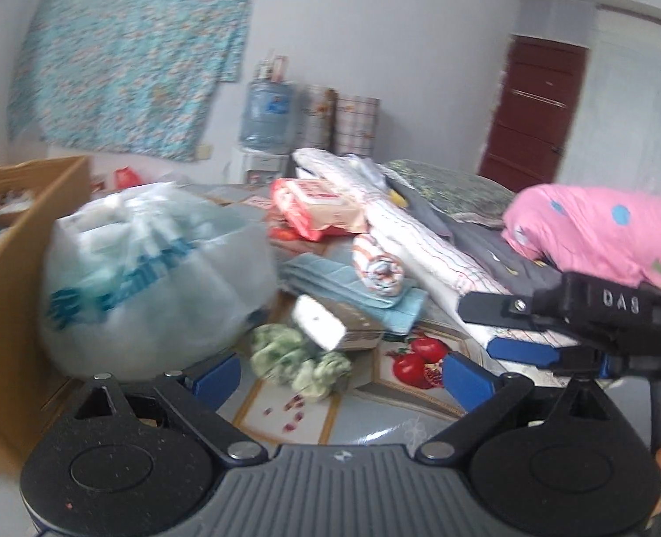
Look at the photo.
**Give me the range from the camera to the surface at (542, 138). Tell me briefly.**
Somewhere near 80.9 inches.

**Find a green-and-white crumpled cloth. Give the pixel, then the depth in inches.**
(301, 365), 8.4 inches

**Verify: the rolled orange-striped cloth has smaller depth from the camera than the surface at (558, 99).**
Yes.

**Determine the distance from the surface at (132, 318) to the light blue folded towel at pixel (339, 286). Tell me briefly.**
Around 8.6 inches, point to point.

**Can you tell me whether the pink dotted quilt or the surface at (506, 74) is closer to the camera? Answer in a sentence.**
It looks like the pink dotted quilt is nearer.

